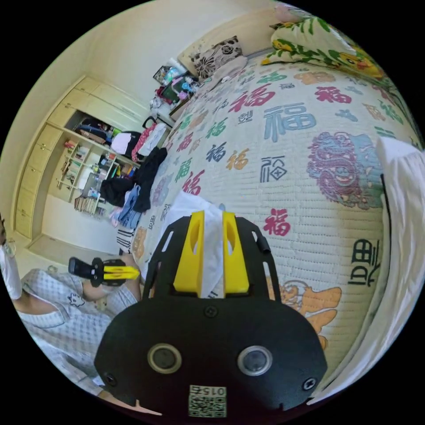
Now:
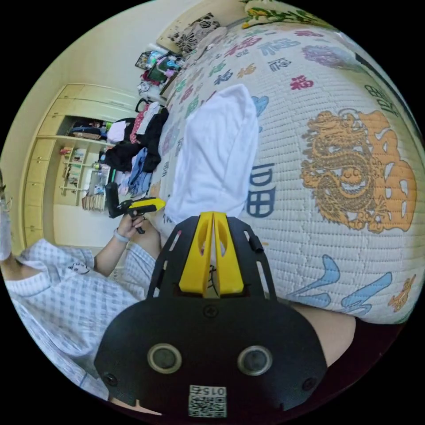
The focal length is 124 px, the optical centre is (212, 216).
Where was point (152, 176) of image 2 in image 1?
[141, 218]
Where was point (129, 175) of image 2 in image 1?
[120, 210]
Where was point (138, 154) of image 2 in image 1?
[131, 190]
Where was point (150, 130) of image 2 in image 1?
[147, 168]
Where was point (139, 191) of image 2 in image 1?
[127, 225]
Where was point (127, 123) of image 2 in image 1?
[132, 136]
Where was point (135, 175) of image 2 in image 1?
[125, 212]
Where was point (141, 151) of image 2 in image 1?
[134, 188]
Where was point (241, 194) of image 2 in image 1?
hidden
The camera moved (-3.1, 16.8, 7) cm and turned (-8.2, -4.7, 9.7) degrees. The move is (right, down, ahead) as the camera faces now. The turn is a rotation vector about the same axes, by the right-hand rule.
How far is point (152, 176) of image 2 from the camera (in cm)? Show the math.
Match in image 1: (141, 218)
Lens distortion: too large to triangulate
Depth by eye ~ 53.4 cm
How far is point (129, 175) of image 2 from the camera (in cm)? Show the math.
Match in image 1: (120, 210)
Lens distortion: too large to triangulate
Depth by eye ~ 51.9 cm
